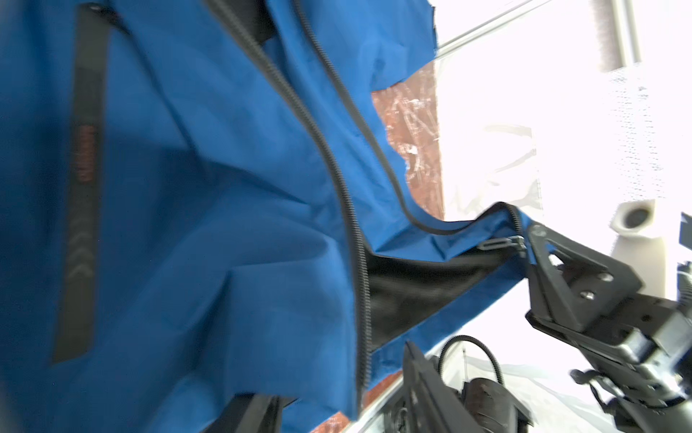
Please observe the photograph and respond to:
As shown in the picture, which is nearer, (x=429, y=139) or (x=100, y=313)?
(x=100, y=313)

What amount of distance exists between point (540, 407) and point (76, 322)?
797 millimetres

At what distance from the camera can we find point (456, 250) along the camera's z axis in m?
0.233

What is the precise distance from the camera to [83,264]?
116mm

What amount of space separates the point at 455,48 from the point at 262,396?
0.888 metres

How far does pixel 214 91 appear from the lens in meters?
0.121

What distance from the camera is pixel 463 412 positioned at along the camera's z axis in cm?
6.8

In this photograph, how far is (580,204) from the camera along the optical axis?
0.516m

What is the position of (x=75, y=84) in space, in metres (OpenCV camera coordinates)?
(-0.123, -0.056, 0.111)

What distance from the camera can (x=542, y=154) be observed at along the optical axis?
0.575 metres

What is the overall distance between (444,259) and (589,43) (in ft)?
2.209

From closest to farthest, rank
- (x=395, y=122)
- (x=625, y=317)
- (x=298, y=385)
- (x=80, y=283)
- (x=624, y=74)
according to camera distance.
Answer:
(x=298, y=385) < (x=80, y=283) < (x=625, y=317) < (x=395, y=122) < (x=624, y=74)

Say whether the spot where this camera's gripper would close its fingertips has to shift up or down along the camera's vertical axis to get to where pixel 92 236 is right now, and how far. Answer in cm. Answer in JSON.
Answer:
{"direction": "up", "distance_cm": 4.1}

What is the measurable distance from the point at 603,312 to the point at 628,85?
56.7 cm

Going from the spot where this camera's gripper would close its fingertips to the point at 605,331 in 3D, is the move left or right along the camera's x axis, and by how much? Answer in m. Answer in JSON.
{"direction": "right", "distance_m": 0.193}

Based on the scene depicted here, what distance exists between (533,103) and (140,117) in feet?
2.527

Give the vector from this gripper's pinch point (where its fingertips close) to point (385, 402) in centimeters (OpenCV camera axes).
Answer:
(5.7, 19.4, 24.7)

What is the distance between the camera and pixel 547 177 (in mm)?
562

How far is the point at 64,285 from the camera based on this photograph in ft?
0.369

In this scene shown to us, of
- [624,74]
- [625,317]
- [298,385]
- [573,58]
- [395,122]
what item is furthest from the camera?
[573,58]

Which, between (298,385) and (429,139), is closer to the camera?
(298,385)

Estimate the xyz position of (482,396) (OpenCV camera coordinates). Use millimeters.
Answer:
(190, 233, 335)

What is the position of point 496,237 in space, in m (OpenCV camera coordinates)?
(0.141, 0.019, 0.227)

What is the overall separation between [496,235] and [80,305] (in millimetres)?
292

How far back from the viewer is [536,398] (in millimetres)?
552

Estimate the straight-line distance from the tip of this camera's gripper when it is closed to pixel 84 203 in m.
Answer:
0.136

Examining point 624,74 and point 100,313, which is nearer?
point 100,313
